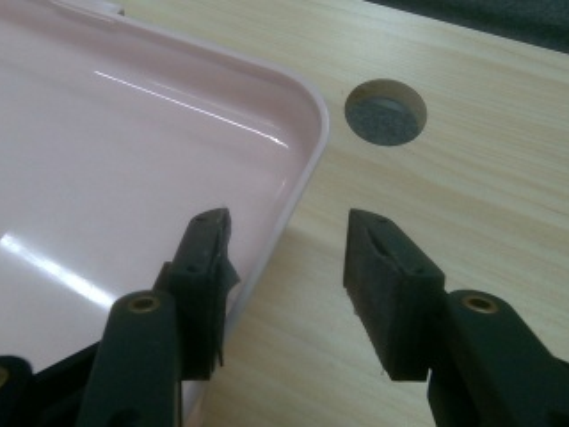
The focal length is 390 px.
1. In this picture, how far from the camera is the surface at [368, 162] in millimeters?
Somewhere near 233 millimetres.
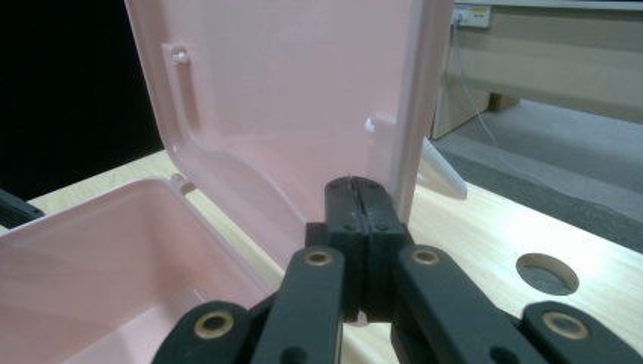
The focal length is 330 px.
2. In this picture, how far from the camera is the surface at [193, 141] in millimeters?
Somewhere near 259 millimetres.
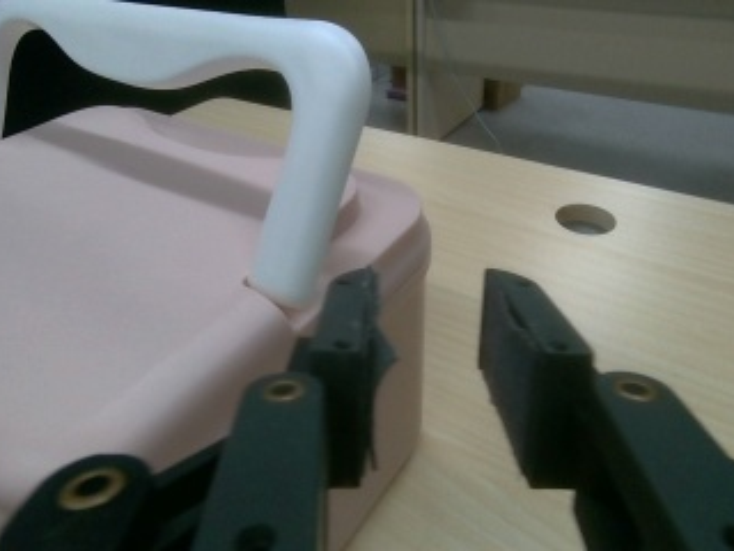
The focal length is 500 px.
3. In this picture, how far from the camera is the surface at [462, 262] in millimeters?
Somewhere near 390 millimetres.
